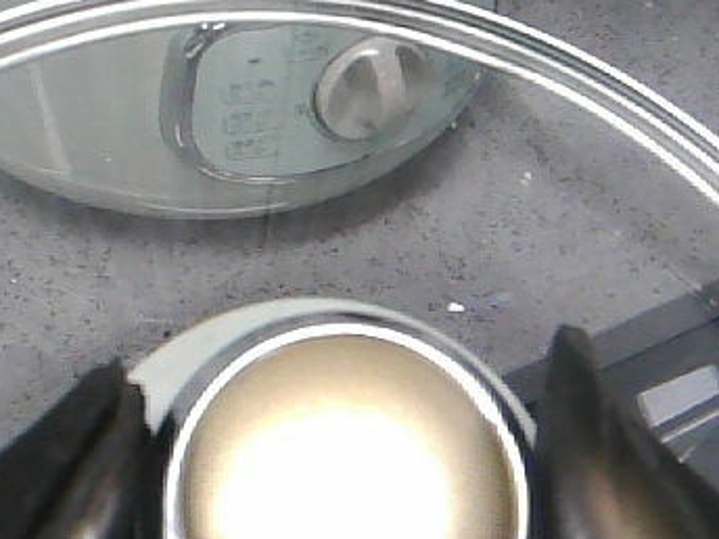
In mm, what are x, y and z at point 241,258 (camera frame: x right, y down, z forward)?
(-44, -4, 383)

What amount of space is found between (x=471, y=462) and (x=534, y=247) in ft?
0.977

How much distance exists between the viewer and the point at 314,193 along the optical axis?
0.364 m

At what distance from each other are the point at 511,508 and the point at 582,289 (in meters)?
0.291

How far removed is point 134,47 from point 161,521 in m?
0.219

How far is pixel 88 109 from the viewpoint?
32.0 centimetres

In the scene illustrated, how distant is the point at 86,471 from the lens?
9.7 cm

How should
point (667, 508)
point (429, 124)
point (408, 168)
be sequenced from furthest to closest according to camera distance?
point (408, 168), point (429, 124), point (667, 508)

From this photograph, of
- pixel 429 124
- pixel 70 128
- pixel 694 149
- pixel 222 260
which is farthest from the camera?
pixel 222 260

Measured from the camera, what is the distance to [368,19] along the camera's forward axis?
0.768 feet

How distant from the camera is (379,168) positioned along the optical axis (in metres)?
0.373

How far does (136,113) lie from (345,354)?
223 millimetres

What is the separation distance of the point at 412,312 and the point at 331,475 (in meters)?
0.269

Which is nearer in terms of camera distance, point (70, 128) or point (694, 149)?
point (694, 149)

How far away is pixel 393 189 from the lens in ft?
1.346

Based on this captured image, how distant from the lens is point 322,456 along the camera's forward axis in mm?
108

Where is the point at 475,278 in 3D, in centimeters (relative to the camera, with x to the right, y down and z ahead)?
(4.4, 0.3, 38.8)

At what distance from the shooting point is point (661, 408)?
1.346ft

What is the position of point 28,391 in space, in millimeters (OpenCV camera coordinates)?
(-109, 40, 343)

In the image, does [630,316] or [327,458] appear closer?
[327,458]

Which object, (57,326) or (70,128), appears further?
(57,326)

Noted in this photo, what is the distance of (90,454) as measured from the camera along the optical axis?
0.099m

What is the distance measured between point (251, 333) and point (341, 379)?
1.1 cm
